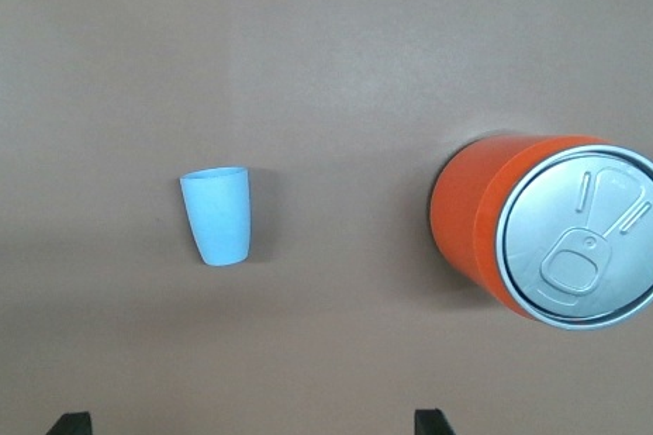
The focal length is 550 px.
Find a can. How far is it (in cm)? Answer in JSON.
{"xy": [560, 224], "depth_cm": 47.0}
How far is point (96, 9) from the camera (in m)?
0.641
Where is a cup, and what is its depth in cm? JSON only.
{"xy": [217, 193], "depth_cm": 60.6}
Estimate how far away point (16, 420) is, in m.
0.733
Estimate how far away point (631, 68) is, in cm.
64.1
